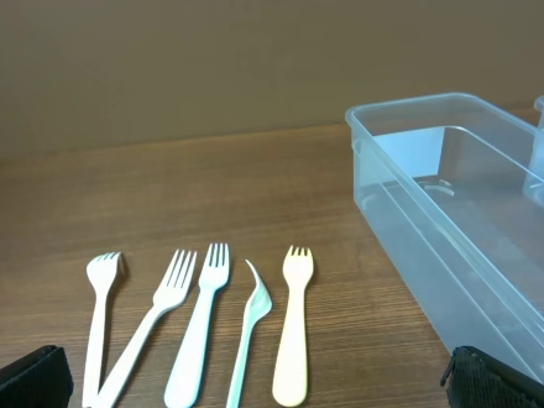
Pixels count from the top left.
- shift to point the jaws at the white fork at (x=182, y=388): Left 52 millimeters, down 144 millimeters.
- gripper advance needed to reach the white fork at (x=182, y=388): 121 millimeters.
